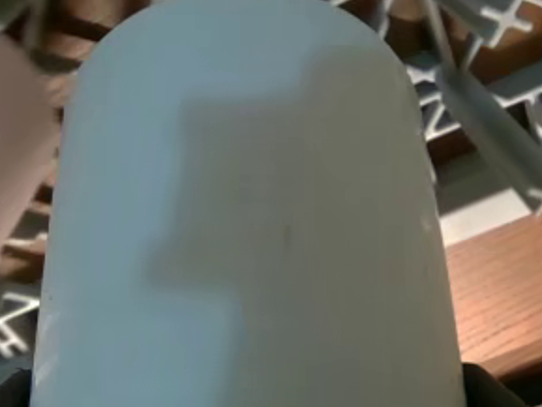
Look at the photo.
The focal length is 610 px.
In terms of depth, which comes first from the camera: the surface at (514, 246) or the surface at (92, 135)? -> surface at (92, 135)
Camera-to-surface at (2, 284) range (cm)? -> 25.9
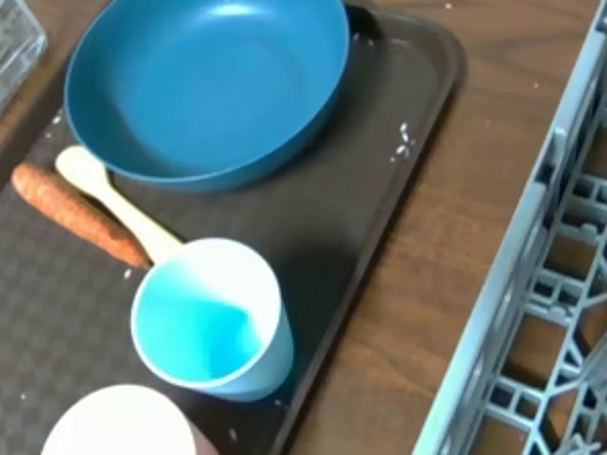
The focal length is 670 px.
In terms of depth, which comes first from the camera: the surface at (265, 25) or the surface at (480, 230)? -> surface at (480, 230)
Camera-to-surface at (603, 324) range (cm)? -> 36.2
